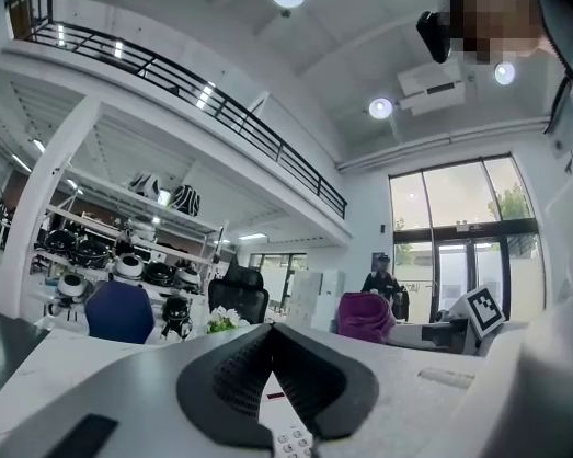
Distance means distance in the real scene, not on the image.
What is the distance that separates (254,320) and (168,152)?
2.738m

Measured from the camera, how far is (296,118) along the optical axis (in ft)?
11.913

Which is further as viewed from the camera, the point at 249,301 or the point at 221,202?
the point at 221,202

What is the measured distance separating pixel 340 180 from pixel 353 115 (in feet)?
6.254

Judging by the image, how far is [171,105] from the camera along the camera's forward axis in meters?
1.405

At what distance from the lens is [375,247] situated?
368.0cm

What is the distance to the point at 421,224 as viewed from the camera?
338.5 cm

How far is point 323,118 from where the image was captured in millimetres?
4294

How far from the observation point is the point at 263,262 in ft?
19.693

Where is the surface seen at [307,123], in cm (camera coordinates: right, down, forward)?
(55.8, -267.8, 384.9)

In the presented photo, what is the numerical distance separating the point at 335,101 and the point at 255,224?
154.56 inches

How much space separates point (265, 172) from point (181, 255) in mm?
1629

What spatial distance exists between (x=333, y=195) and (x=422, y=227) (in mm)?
2285

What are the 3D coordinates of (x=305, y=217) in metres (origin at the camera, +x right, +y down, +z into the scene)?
(0.343, -0.213, 3.045)

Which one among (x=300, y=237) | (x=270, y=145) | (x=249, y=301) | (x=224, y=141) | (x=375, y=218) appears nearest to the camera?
(x=249, y=301)

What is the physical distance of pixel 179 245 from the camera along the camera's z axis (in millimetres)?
5366

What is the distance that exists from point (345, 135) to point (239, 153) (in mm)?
4132

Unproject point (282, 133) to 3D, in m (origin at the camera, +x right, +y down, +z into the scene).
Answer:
(-0.068, -2.081, 3.347)

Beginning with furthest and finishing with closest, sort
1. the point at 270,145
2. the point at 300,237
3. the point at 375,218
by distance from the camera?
1. the point at 300,237
2. the point at 375,218
3. the point at 270,145

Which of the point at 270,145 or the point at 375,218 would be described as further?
the point at 375,218

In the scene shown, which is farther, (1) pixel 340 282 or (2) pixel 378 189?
(2) pixel 378 189

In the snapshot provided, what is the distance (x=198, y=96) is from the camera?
6.589 ft

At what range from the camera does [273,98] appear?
3171 mm
